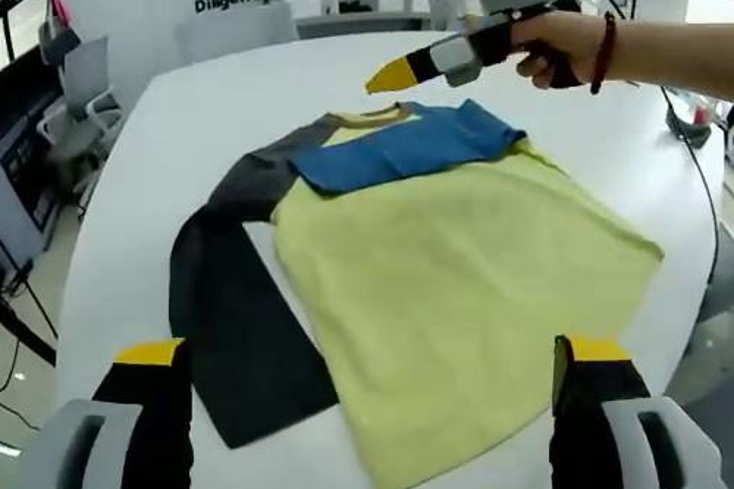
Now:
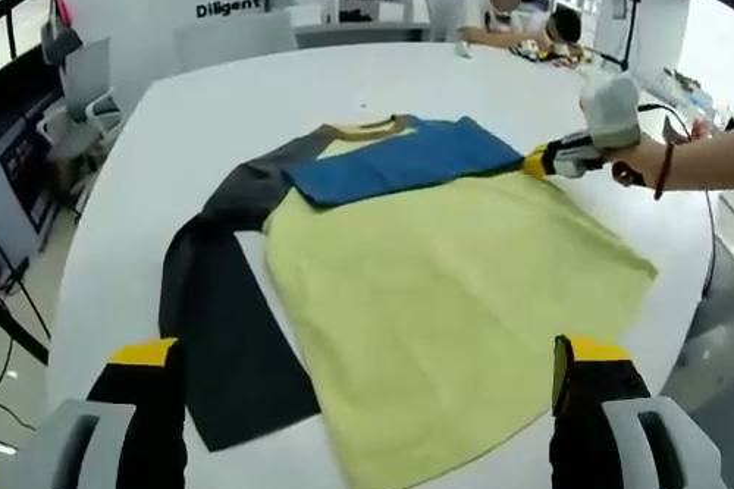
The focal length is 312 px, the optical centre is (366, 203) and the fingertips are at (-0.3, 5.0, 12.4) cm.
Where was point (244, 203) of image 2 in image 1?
[250, 194]
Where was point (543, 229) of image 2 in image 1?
[551, 214]
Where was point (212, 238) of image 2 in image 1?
[220, 230]
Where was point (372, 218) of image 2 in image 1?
[380, 205]
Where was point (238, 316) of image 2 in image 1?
[250, 308]
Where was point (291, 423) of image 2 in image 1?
[310, 415]
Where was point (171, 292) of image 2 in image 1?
[180, 286]
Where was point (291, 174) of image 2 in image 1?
[296, 163]
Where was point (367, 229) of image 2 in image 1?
[376, 216]
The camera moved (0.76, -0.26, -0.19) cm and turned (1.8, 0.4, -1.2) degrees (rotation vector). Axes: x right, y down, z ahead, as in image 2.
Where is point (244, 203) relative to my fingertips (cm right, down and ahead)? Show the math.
In image 1: (250, 194)
Lens distortion: small
Corrected for the turn = (250, 194) rotated by (-1.8, -0.4, 1.2) degrees = (248, 201)
Parallax in x = 248 − 244 = 4 px, too small to triangulate
Depth by eye ≈ 31.0 cm
Right of the camera ≈ -12.9 cm
Down from the camera ≈ 0.0 cm
From the fingertips = (right, down, depth) − fingertips = (-12.9, 0.0, 31.0) − (-0.3, 5.0, 12.4) = (-12.6, -5.0, 18.6) cm
Would the fingertips close on that exact spot? no
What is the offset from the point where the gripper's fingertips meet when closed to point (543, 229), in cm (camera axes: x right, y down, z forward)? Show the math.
In image 1: (551, 214)
Lens distortion: too large to triangulate
Depth by eye ≈ 29.6 cm
Right of the camera ≈ 19.1 cm
Down from the camera ≈ 2.8 cm
From the fingertips = (right, down, depth) − fingertips = (19.1, 2.8, 29.6) − (-0.3, 5.0, 12.4) = (19.4, -2.2, 17.2) cm
Would the fingertips close on that exact spot? no
